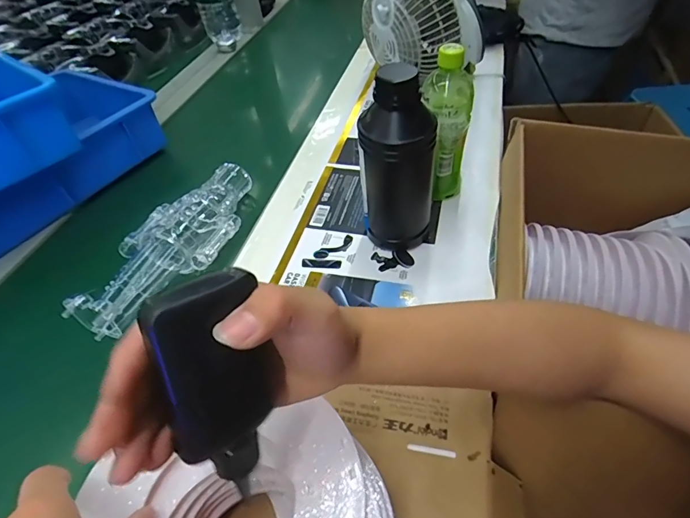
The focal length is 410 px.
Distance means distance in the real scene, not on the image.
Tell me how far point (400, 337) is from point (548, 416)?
7.51 inches

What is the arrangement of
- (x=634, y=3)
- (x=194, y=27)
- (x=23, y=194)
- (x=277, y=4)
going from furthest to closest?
(x=277, y=4) → (x=194, y=27) → (x=634, y=3) → (x=23, y=194)

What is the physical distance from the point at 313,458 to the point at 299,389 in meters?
0.07

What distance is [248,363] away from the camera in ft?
0.71

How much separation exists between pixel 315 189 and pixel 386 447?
395 mm

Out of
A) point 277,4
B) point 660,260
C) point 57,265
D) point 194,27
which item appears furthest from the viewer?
point 277,4

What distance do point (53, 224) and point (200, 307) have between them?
0.60m

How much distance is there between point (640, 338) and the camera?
303 millimetres

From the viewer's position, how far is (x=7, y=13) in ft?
3.61

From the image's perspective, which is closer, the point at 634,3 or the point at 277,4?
the point at 634,3

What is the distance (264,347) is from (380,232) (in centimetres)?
32.8

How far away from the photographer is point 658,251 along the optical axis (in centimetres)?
50.1

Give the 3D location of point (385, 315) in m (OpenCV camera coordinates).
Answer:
(0.029, 0.040, 0.281)

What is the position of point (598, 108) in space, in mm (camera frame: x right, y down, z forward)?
(624, -370, 956)

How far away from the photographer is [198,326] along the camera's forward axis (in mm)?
190

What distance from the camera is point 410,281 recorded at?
0.50 metres

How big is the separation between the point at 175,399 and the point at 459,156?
0.47 metres

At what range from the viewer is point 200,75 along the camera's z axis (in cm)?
97.0

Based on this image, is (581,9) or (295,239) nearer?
(295,239)

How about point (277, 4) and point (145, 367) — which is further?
point (277, 4)

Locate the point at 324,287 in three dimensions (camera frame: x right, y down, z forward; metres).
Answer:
(-0.024, 0.036, 0.507)

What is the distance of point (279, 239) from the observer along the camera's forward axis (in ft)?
1.88

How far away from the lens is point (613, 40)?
0.88 m
